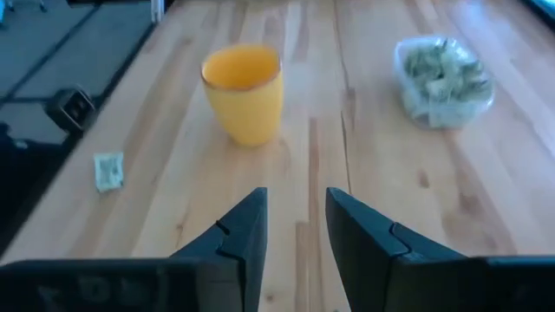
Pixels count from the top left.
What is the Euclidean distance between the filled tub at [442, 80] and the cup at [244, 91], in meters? About 0.238 meters
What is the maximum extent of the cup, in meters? About 0.120 meters
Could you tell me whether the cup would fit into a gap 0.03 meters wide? No
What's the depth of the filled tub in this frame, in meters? About 0.334 meters
